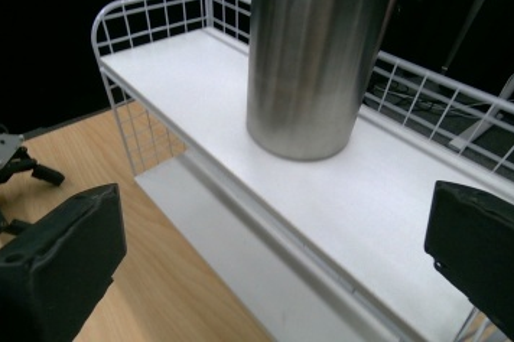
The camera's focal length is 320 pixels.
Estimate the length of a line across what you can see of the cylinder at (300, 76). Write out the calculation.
Physical span ≈ 8.0 cm
Endpoints: (249, 74), (369, 79)
Span in pixels = √((369 - 249)² + (79 - 74)²) = 120 px
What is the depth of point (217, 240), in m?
0.417
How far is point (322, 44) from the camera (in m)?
0.177
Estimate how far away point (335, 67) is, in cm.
18.6
